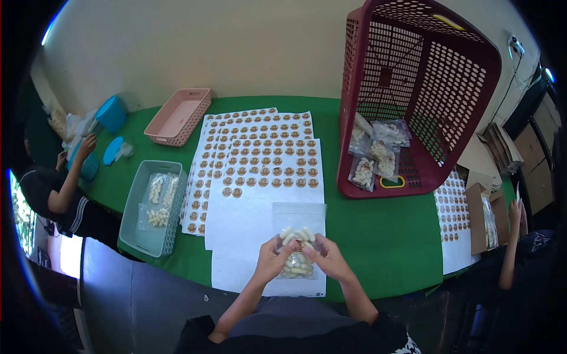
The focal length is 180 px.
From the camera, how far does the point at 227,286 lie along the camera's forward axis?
0.410 m

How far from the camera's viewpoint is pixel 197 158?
2.010 feet

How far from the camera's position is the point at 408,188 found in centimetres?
52.8

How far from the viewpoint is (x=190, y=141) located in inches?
26.06

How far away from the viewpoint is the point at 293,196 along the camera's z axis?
0.543m

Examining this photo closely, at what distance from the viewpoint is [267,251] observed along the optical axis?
1.042 feet

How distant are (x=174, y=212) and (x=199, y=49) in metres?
1.901

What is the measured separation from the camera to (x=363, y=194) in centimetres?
53.7

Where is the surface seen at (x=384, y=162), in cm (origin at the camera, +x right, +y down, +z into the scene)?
(33.1, -2.9, 56.0)

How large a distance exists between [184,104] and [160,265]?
743 mm

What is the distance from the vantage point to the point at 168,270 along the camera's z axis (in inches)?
17.52

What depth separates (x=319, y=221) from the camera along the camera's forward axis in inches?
13.00

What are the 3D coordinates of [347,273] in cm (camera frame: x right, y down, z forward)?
(11.2, 19.3, 28.8)

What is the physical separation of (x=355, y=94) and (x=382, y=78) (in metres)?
0.355

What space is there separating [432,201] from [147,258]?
3.347 feet

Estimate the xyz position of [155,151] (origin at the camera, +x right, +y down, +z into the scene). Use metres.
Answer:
(-0.609, -0.091, 0.664)
